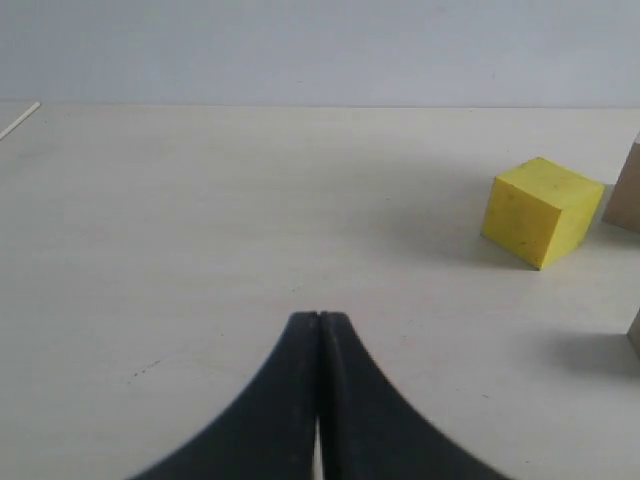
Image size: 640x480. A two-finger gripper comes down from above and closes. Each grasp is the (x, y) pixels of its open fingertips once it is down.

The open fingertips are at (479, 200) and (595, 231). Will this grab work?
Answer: Yes

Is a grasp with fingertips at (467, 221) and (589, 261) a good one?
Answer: No

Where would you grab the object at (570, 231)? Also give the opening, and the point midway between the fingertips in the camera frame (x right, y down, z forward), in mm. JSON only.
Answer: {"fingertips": [[483, 196], [596, 232]], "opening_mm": 90, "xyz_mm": [181, -3, 411]}

